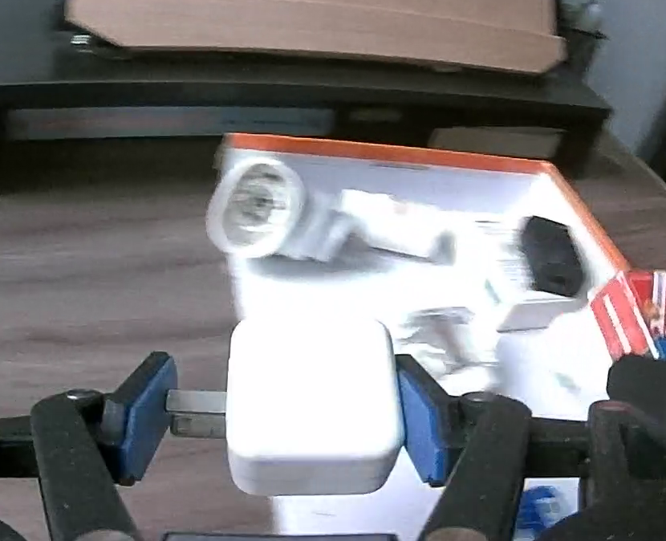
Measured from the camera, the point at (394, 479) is 21.9cm away.
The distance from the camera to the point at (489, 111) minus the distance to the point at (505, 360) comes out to 12.0cm.
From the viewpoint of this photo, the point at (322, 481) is 12.3cm away.
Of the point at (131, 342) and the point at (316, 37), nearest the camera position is the point at (131, 342).
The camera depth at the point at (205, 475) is 20.2cm.
